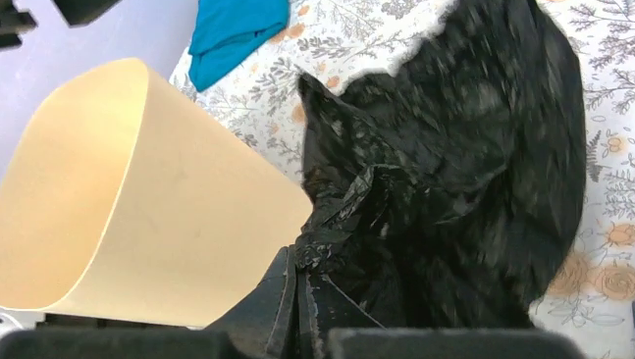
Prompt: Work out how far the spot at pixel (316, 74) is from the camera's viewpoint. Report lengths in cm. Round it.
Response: Around 62 centimeters.

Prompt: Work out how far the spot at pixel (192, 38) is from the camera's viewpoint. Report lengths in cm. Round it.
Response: Around 81 centimeters.

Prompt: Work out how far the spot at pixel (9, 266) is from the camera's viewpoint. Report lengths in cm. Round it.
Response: Around 36 centimeters.

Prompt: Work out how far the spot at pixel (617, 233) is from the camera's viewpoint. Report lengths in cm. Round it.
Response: Around 35 centimeters.

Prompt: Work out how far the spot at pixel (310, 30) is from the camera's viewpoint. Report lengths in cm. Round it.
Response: Around 66 centimeters.

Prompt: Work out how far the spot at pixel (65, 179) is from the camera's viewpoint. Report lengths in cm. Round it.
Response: Around 41 centimeters.

